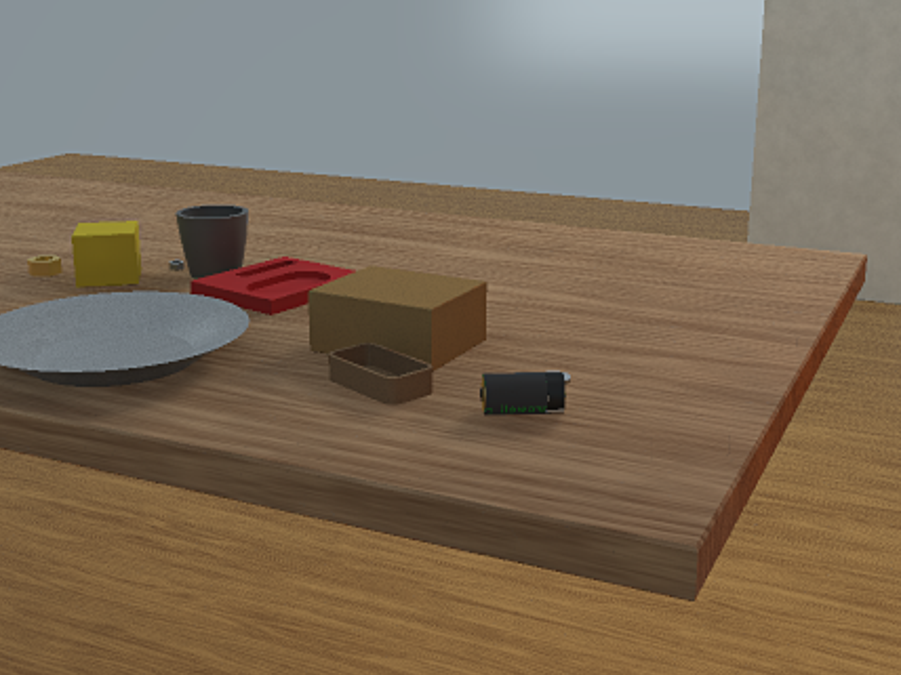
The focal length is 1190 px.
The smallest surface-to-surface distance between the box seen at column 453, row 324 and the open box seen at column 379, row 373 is 0.9 centimetres.
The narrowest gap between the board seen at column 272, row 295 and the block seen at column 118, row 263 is 6.3 centimetres.
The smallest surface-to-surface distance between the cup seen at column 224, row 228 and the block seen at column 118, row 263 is 3.5 centimetres.
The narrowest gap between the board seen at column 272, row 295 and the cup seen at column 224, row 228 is 1.3 centimetres.
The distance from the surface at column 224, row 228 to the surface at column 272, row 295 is 11.2 centimetres.
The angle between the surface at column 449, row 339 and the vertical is 0°.
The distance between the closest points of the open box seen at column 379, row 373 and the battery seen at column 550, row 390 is 3.9 centimetres.
